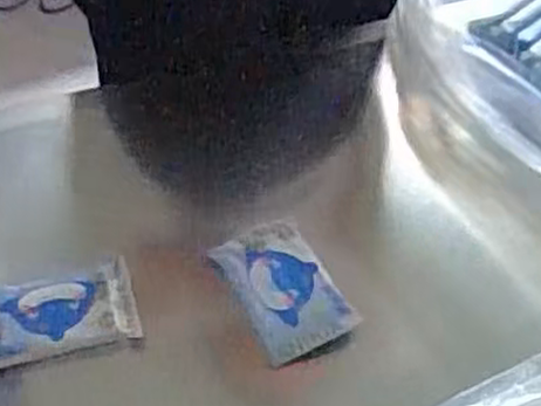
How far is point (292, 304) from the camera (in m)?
0.752
